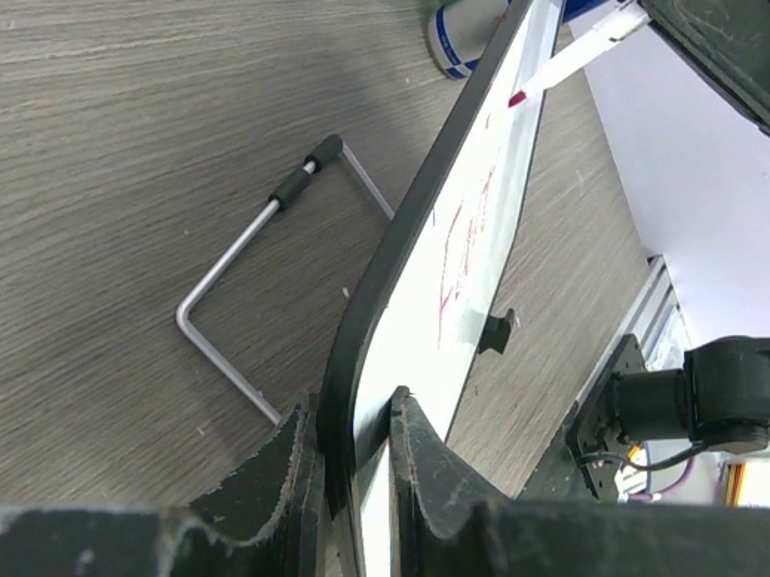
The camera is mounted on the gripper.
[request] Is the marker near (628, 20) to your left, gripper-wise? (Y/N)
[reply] N.
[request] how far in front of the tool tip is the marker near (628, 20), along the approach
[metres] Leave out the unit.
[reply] 0.119
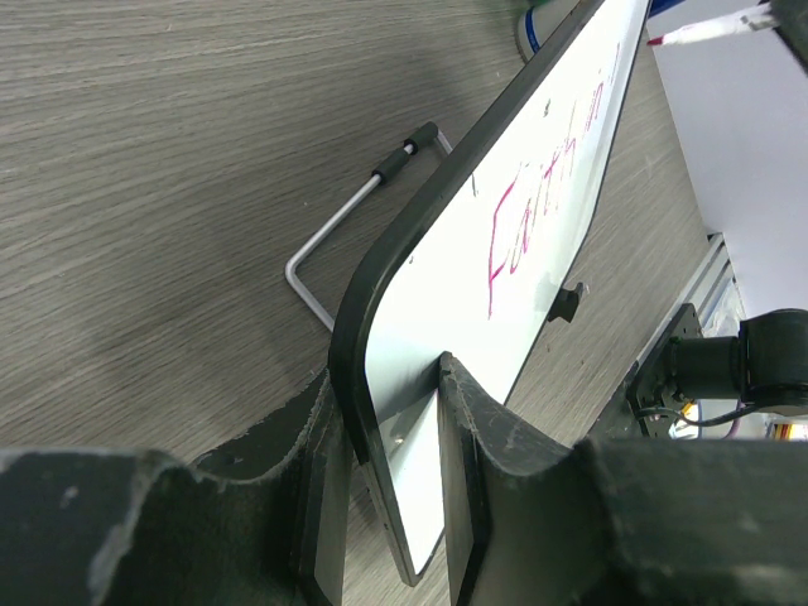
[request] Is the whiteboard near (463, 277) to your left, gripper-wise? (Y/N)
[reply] N.
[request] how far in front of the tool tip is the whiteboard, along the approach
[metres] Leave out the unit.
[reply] 0.013
